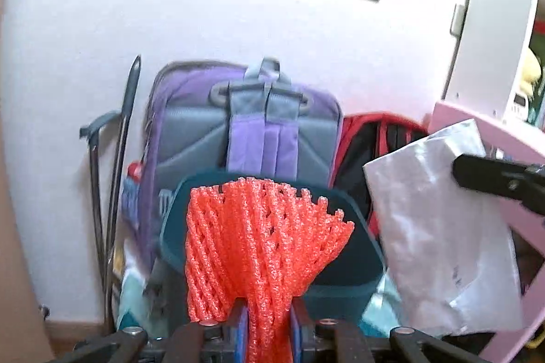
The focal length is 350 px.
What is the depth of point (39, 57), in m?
0.51
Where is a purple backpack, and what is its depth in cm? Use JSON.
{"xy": [213, 114], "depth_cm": 46.5}
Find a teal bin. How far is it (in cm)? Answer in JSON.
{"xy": [342, 290], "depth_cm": 29.8}
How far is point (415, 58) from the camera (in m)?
0.69
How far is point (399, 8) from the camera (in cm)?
61.9
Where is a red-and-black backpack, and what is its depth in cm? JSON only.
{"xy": [373, 135], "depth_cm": 70.3}
